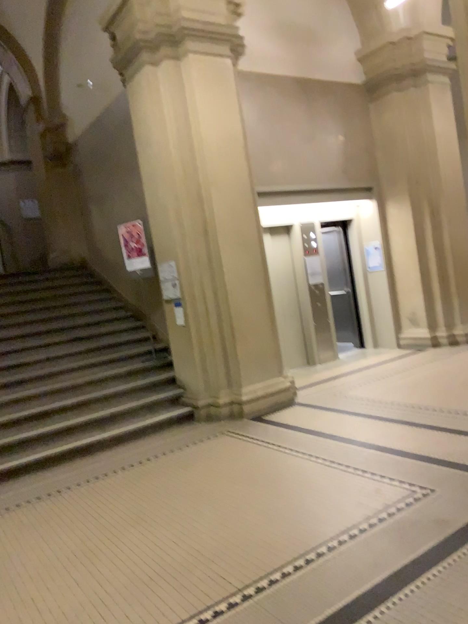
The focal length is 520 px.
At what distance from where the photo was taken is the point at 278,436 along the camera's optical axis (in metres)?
4.80

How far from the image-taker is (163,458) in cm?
463

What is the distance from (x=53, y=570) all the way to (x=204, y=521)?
0.91 m

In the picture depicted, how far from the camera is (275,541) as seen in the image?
9.49ft

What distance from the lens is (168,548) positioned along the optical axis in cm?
300

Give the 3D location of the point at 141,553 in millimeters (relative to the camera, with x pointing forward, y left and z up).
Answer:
(2996, 530, -1437)

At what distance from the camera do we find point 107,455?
4895 millimetres

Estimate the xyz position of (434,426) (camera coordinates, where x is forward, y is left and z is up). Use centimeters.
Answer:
(441, -171, -104)

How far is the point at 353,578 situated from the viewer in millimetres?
2453

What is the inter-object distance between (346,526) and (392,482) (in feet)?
2.14

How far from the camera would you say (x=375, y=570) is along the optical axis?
8.14 ft

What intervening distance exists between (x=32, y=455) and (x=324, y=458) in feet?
8.77

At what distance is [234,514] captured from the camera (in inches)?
130

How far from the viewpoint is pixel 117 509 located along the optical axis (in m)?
3.68

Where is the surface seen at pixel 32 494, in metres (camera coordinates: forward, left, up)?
(4.23, 1.64, -1.55)
